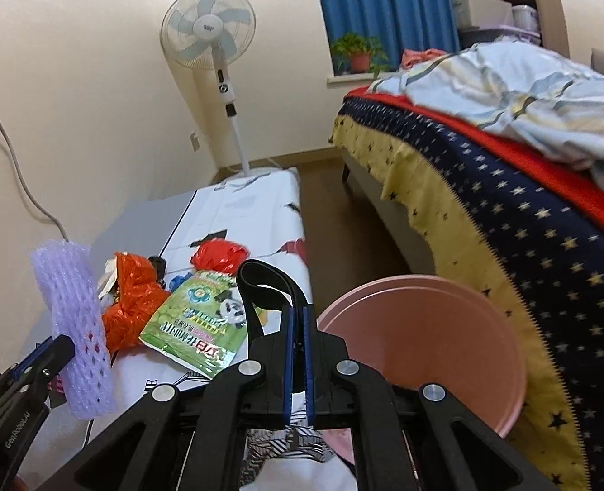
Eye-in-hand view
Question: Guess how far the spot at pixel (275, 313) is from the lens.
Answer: 11.4 inches

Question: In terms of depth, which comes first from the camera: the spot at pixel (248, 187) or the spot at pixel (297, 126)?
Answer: the spot at pixel (248, 187)

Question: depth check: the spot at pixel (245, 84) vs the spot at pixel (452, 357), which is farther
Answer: the spot at pixel (245, 84)

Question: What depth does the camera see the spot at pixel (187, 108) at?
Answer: 47.6 inches

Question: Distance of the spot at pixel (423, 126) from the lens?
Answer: 16.1 inches

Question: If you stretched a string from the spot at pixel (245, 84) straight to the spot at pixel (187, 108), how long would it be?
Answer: 14.1 inches

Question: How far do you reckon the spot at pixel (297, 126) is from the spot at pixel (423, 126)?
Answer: 48.8 inches

